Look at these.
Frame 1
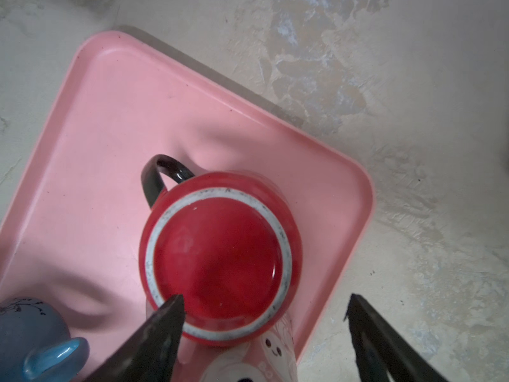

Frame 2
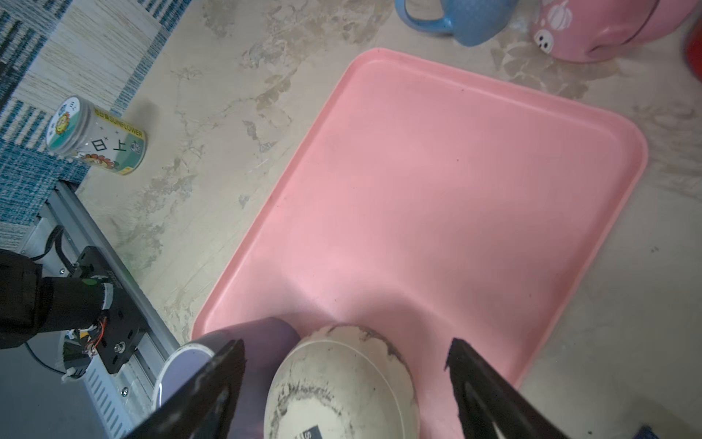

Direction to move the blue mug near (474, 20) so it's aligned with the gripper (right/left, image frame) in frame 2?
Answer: Left.
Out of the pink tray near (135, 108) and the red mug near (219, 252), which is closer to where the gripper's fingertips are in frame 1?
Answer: The red mug.
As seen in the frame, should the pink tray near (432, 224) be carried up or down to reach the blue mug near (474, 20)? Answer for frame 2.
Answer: Up.
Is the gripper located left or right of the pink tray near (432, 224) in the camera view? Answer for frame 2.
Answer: Left.
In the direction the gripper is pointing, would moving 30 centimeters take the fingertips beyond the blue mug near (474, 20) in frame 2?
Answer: Yes.
